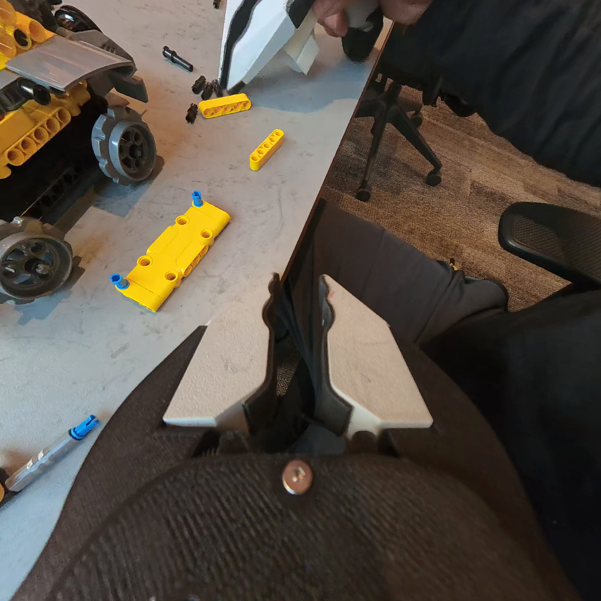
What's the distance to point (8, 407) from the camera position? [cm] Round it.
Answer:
11 cm.
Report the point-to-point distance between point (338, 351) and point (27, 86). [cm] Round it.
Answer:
17 cm.
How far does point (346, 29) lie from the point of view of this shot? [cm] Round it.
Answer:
21 cm.
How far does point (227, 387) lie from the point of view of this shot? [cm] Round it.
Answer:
7 cm.
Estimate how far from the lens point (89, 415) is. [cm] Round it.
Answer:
12 cm.
